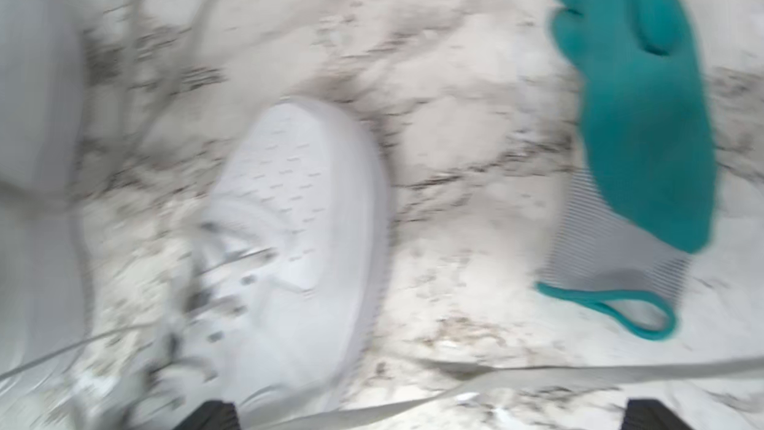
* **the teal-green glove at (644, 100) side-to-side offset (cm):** 11 right
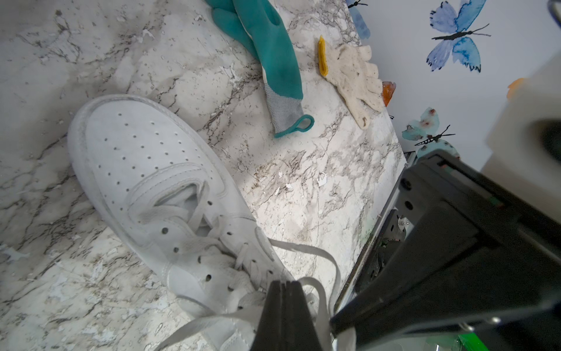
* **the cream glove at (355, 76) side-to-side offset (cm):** 14 right
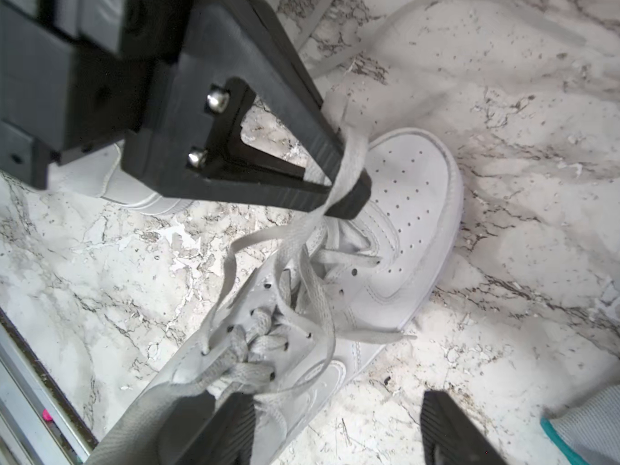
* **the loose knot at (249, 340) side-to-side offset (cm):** 4 left
